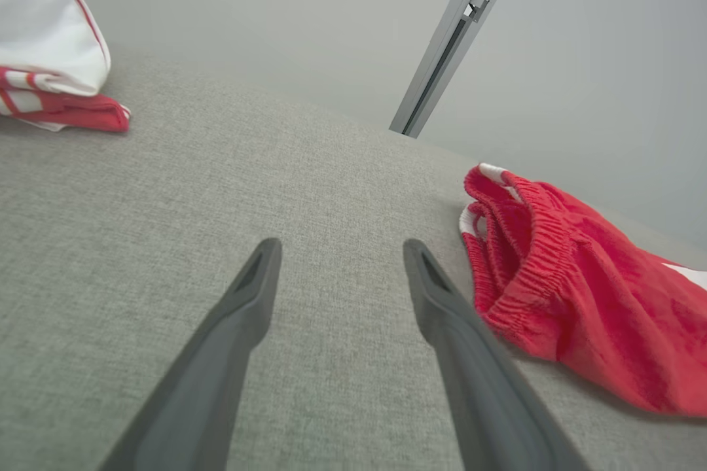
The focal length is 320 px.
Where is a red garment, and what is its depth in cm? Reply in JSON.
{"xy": [610, 334], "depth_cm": 14.8}
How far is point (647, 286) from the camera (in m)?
0.16
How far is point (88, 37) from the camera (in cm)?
20.8
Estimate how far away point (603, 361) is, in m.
0.15
